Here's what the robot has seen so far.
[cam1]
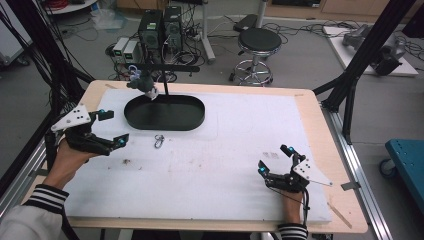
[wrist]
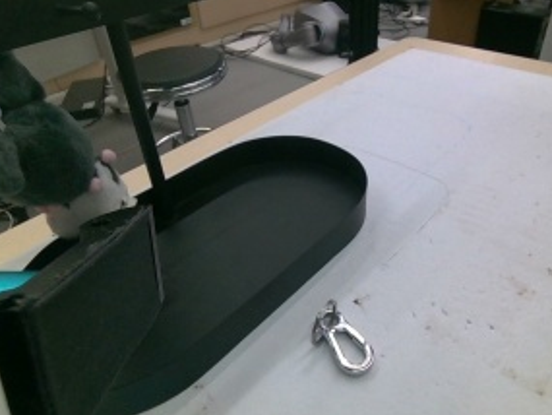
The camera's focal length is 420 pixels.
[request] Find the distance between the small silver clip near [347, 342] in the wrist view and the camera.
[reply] It's about 10.5 in away.
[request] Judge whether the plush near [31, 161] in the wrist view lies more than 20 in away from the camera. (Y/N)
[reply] N
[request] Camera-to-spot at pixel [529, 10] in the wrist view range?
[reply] The depth is 73.6 in.
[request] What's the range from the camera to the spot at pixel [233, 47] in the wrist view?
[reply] 105.6 in or so.
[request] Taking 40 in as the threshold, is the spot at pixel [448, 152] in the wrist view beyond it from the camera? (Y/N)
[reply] N
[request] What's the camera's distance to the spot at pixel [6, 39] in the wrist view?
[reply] Its depth is about 9.1 in.
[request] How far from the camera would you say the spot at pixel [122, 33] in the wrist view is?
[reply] It's roughly 10.9 in from the lens.
